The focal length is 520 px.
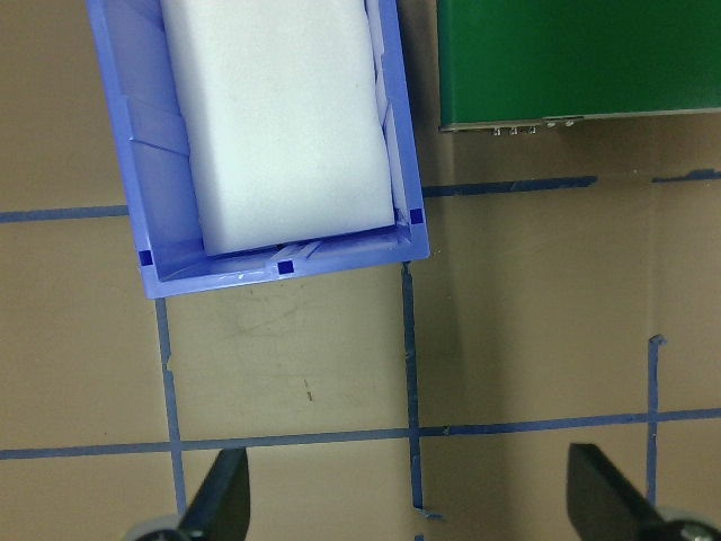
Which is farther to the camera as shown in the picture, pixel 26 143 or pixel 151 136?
pixel 26 143

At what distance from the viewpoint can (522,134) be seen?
479 mm

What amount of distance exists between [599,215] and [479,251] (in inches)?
4.60

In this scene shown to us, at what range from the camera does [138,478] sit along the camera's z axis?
0.533 m

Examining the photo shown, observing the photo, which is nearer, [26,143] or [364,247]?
[364,247]

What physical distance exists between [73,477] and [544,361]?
19.35 inches

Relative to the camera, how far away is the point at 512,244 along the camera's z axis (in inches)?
19.46

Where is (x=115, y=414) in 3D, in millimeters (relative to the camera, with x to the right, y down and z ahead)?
(-251, 144, 523)

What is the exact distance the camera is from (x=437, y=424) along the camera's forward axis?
1.708 ft

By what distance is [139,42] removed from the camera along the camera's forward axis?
1.264 ft

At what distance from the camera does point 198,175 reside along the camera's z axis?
0.450 m

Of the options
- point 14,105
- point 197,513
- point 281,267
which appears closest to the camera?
point 197,513

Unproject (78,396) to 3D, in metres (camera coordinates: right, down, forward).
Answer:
(-0.287, 0.125, 0.521)

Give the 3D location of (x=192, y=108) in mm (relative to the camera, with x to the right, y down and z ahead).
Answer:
(-147, -138, 444)

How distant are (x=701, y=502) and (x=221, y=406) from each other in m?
0.497

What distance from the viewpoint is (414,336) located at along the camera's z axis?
0.508m

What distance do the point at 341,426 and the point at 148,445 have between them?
7.78 inches

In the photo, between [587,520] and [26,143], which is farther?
[26,143]

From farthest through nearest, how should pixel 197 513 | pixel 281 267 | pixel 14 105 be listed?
pixel 14 105, pixel 281 267, pixel 197 513

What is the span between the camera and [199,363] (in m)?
0.514

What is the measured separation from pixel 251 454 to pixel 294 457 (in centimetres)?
4.3

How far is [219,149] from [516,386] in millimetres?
357

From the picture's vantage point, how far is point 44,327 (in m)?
0.511
